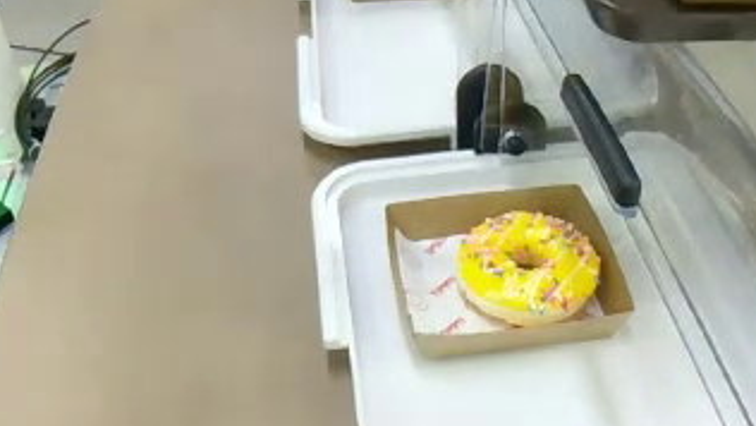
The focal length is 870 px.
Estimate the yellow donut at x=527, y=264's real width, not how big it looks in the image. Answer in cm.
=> 9.0
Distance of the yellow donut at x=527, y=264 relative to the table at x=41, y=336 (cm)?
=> 34.2
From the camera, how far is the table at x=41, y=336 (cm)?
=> 56.5
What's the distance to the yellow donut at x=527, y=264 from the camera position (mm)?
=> 569
